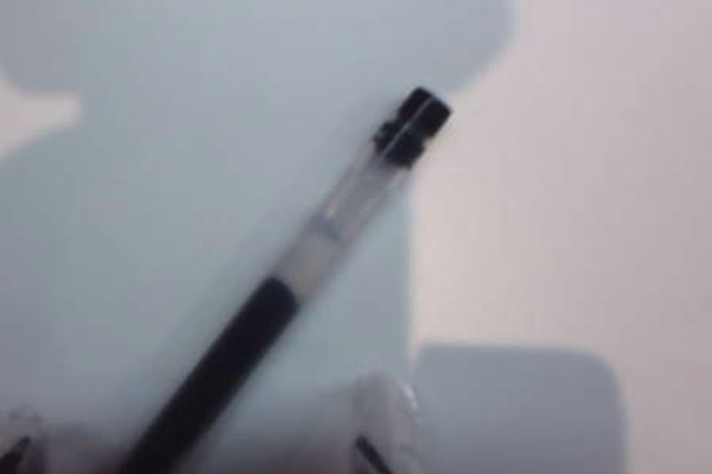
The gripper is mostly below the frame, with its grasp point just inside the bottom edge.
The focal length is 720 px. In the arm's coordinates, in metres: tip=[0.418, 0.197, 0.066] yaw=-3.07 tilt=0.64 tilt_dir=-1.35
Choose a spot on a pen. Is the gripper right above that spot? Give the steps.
Pen: at (386, 160)
Going straight down, the gripper lands at: (218, 417)
Gap right in the image ≈ 0.026 m
Gap up in the image ≈ 0.040 m
Image right, in the arm's axes = (cos(yaw), sin(yaw)) = (cos(-3.07), sin(-3.07)) = (-0.997, -0.072)
Image up, in the arm's axes = (-sin(yaw), cos(yaw)) = (0.072, -0.997)
Move = gap right × image right + gap up × image up = 0.026 × (-0.997, -0.072) + 0.040 × (0.072, -0.997) = (-0.023, -0.042) m
Target = tip + move = (0.418, 0.197) + (-0.023, -0.042) = (0.395, 0.155) m
Distance to move = √((-0.023)² + (-0.042)²) = 0.048 m
Lined up (within 0.02 m)? 0.048 ≥ 0.02, so no
